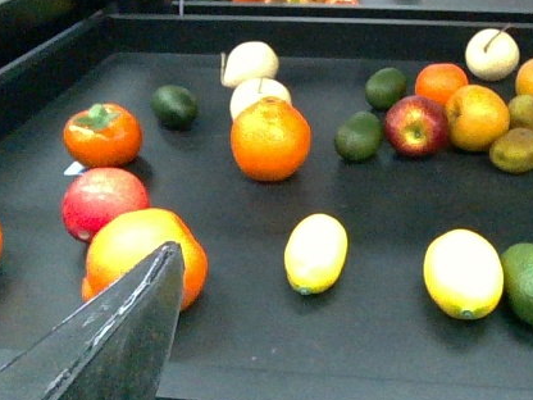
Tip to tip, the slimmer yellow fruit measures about 3.3 inches.
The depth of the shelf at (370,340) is 17.4 inches.
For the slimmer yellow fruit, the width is 2.3 inches.
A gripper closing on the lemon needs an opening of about 2.8 inches.
